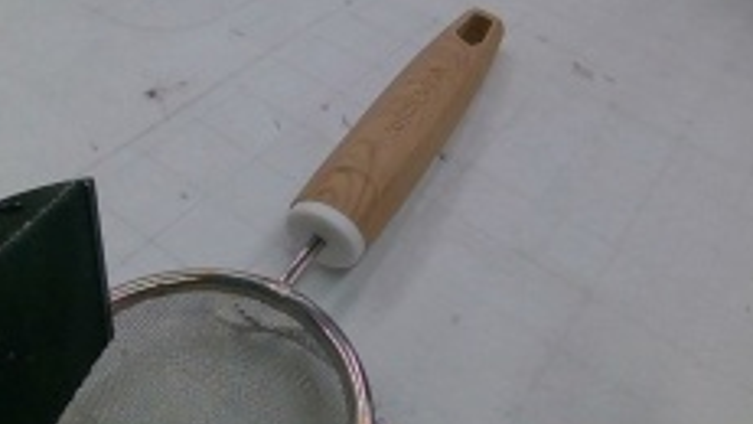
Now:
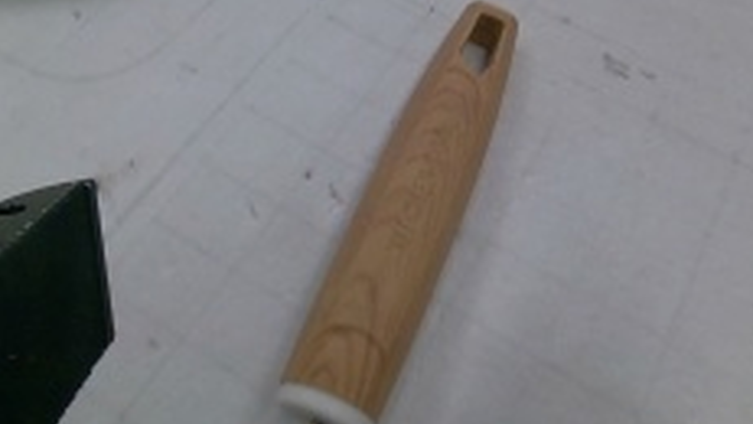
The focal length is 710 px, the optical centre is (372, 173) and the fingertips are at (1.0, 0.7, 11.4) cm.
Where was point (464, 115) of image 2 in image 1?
[456, 65]
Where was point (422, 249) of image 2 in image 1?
[414, 135]
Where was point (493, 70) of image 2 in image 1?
[482, 46]
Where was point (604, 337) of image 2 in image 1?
[563, 238]
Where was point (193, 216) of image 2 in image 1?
[229, 121]
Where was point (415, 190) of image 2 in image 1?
[412, 99]
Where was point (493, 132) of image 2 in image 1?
[478, 93]
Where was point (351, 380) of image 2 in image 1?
[349, 201]
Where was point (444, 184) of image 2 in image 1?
[436, 101]
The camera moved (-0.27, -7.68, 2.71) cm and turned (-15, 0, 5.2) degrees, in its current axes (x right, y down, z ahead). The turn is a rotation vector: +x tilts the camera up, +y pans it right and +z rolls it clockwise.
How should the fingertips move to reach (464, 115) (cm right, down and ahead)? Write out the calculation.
Same point in image 1: (456, 65)
Lens distortion: small
With the camera's turn undone = (456, 65) rotated by (15, 0, -5.2) degrees = (443, -146)
Shift in y = -146 - 115 = -261 px
Pixels from centre = -146 - 173 = -319 px
Depth = (focal length * move down - pixels from centre * move ahead) / shift = (710 * (-7.68) - (-319) * 2.71) / (-261) = (-5452.8 - (-864.49)) / (-261) = -4588.31 / (-261) = 17.6 cm
Right of the camera = (x - centre x) * depth / focal length = (464 - 372) * 17.6 / 710 = 2.3 cm
Down from the camera = (y - centre y) * depth / focal length = (115 - 173) * 17.6 / 710 = -1.4 cm
From the fingertips = (right, down, depth) - fingertips = (2.3, -1.4, 17.6) - (1.0, 0.7, 11.4) = (1.3, -2.1, 6.2) cm
Between the fingers? no
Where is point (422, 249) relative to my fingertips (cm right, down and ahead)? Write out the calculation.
Same point in image 1: (414, 135)
Lens distortion: small
With the camera's turn undone = (414, 135) rotated by (15, 0, -5.2) degrees = (404, -62)
Shift in y = -62 - 249 = -311 px
Pixels from centre = -62 - 173 = -235 px
Depth = (focal length * move down - pixels from centre * move ahead) / shift = (710 * (-7.68) - (-235) * 2.71) / (-311) = (-5452.8 - (-636.85)) / (-311) = -4815.95 / (-311) = 15.5 cm
Right of the camera = (x - centre x) * depth / focal length = (422 - 372) * 15.5 / 710 = 1.1 cm
Down from the camera = (y - centre y) * depth / focal length = (249 - 173) * 15.5 / 710 = 1.7 cm
From the fingertips = (right, down, depth) - fingertips = (1.1, 1.7, 15.5) - (1.0, 0.7, 11.4) = (0.1, 1.0, 4.1) cm
Between the fingers? no
